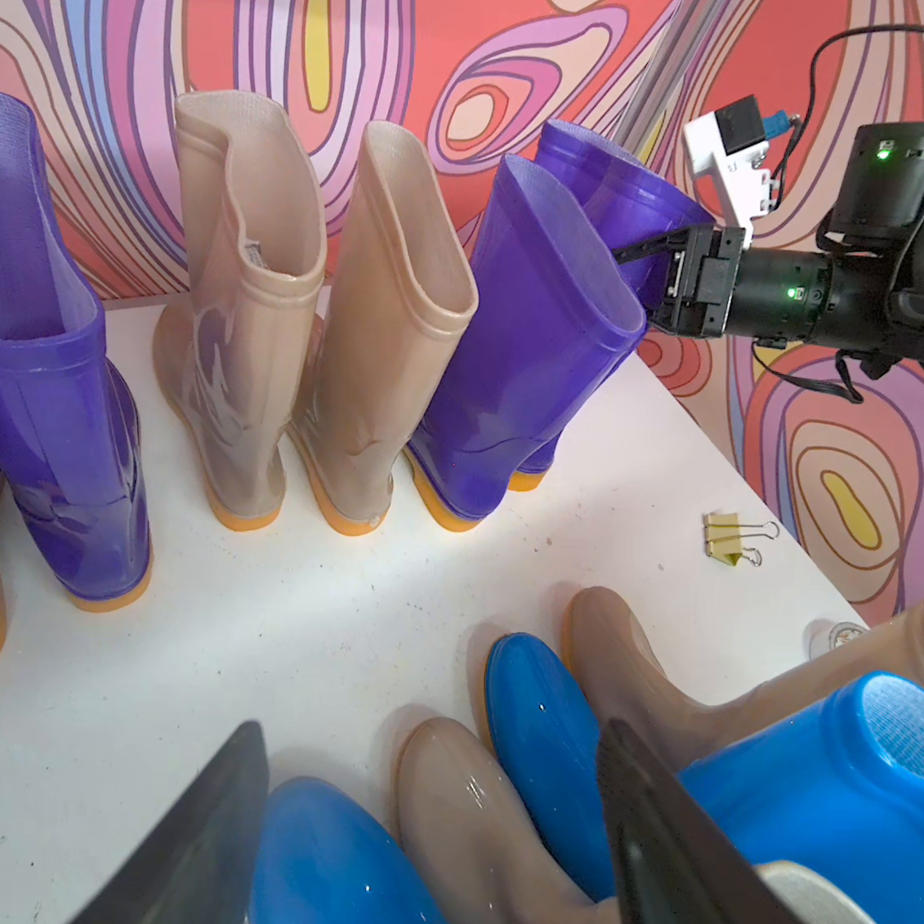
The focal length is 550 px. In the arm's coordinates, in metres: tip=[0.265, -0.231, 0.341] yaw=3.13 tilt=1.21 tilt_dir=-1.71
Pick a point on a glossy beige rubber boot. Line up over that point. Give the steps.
Glossy beige rubber boot: at (229, 343)
Spot straight below the gripper: (262, 897)
Error right in the picture ≈ -0.077 m
Error up in the picture ≈ 0.209 m
Picture right, in the arm's axes = (cos(yaw), sin(yaw)) = (cos(3.13), sin(3.13)) = (-1.000, 0.012)
Picture up, in the arm's axes = (-sin(yaw), cos(yaw)) = (-0.012, -1.000)
Move = error right · picture right + error up · picture up = -0.077 · (-1.000, 0.012) + 0.209 · (-0.012, -1.000) = (0.074, -0.210) m
New position = tip + move = (0.265, -0.231) + (0.074, -0.210) = (0.339, -0.441) m
Distance to move = √(0.074² + (-0.210)²) = 0.223 m
Lined up already (within 0.02 m)? 0.223 ≥ 0.02, so no
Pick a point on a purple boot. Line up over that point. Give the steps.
Purple boot: at (66, 459)
Spot straight below the gripper: (262, 897)
Error right in the picture ≈ -0.127 m
Error up in the picture ≈ 0.129 m
Picture right, in the arm's axes = (cos(yaw), sin(yaw)) = (cos(3.13), sin(3.13)) = (-1.000, 0.012)
Picture up, in the arm's axes = (-sin(yaw), cos(yaw)) = (-0.012, -1.000)
Move = error right · picture right + error up · picture up = -0.127 · (-1.000, 0.012) + 0.129 · (-0.012, -1.000) = (0.125, -0.131) m
New position = tip + move = (0.265, -0.231) + (0.125, -0.131) = (0.390, -0.362) m
Distance to move = √(0.125² + (-0.131)²) = 0.181 m
Lined up already (within 0.02 m)? 0.181 ≥ 0.02, so no
